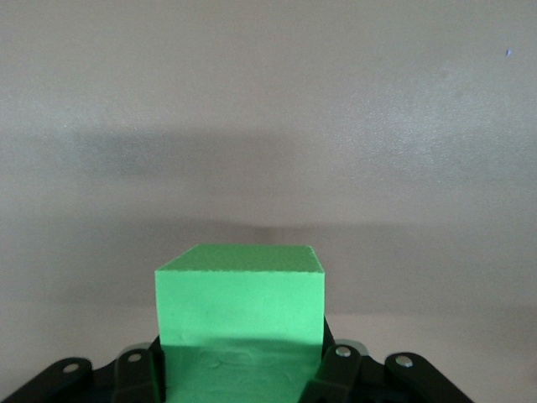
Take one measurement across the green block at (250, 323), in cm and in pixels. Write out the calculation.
Physical span ≈ 5.7 cm
Opposite edges: (159, 323), (322, 323)
Apparent span = 322 − 159 = 163 px
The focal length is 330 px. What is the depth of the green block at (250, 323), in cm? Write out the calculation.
Depth = focal length × physical span ÷ apparent span = 330 × 5.7 ÷ 163 = 11.5 cm
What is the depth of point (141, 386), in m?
0.089
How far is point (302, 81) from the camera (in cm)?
19.9
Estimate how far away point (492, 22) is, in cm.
18.6
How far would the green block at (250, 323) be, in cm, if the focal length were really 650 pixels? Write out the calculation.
Depth = focal length × physical span ÷ apparent span = 650 × 5.7 ÷ 163 = 22.7 cm
